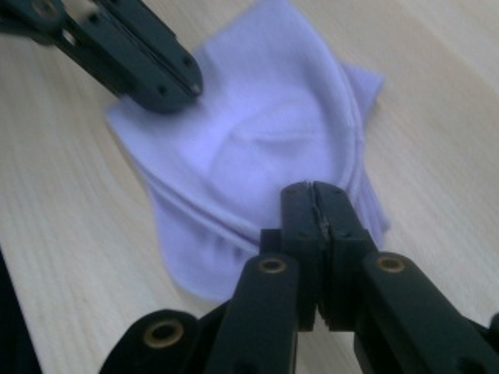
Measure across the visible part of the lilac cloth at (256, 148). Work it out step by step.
Real size ≈ 8.6 cm
Edge pixels: (148, 192), (374, 101)
Size in pixels = sqrt((374 - 148)^2 + (192 - 101)^2) = 244 px
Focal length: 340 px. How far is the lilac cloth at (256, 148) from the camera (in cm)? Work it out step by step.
Depth = focal length * real size / size in pixels = 340 * 8.6 / 244 = 12.0 cm
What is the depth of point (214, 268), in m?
0.10
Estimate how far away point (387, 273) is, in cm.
6.1
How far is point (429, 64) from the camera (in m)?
0.13
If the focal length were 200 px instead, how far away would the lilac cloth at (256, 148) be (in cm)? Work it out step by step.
Depth = focal length * real size / size in pixels = 200 * 8.6 / 244 = 7.0 cm
